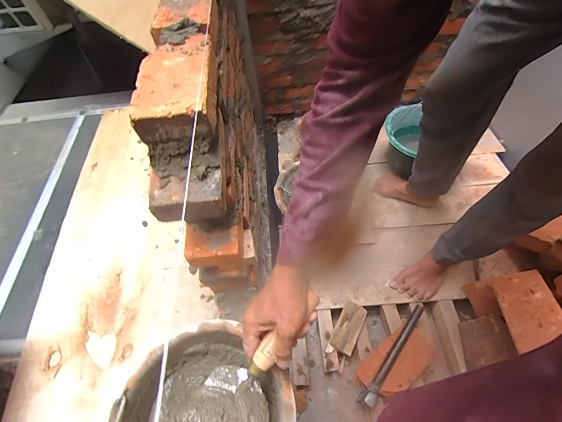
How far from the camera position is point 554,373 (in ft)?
0.581

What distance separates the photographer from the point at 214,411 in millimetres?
357

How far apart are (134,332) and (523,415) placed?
755 mm

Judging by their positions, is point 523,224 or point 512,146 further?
point 512,146

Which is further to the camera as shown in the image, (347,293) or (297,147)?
(297,147)

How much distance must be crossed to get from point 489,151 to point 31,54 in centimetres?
202.8

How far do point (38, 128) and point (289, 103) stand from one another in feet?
3.432

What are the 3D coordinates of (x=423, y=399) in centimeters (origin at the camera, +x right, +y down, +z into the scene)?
(13.2, 17.4, 25.5)

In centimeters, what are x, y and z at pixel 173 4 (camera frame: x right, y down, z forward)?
(-19.4, -37.0, 49.7)

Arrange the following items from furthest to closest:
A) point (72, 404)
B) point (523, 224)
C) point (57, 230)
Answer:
1. point (57, 230)
2. point (72, 404)
3. point (523, 224)

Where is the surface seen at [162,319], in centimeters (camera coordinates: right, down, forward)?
(-29.9, 27.4, 70.0)

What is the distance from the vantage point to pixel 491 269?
2.728 feet

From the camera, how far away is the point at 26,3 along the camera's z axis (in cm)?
98.5

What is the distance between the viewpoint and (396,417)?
0.259m

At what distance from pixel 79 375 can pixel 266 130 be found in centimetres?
108.9

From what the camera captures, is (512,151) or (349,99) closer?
(349,99)

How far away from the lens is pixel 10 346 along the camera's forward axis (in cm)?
70.7

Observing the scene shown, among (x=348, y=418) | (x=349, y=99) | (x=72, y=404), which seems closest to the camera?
(x=349, y=99)

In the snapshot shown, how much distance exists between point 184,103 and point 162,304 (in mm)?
562

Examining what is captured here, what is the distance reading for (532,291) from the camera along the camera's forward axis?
0.626 metres

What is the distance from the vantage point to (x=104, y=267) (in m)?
0.795

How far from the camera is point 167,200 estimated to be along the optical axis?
0.364 metres

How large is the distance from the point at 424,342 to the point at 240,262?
528 mm
